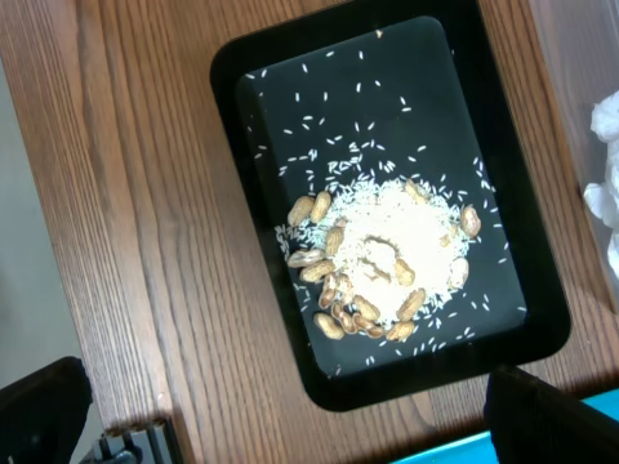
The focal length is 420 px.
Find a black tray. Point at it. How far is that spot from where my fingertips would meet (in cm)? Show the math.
Where the fingertips would meet: at (284, 381), depth ≈ 9.5 cm
Black tray: at (521, 335), depth ≈ 31.6 cm
Ahead = object depth - fingertip depth = 31.6 - 9.5 = 22.1 cm
Right of the fingertips ≈ 17.8 cm
Down from the fingertips ≈ 4.4 cm
Total distance = √(ahead² + right² + down²) = √(22.1² + 17.8² + 4.4²) = 28.7 cm
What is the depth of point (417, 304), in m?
0.316
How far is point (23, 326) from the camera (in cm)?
116.6
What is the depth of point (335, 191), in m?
0.322
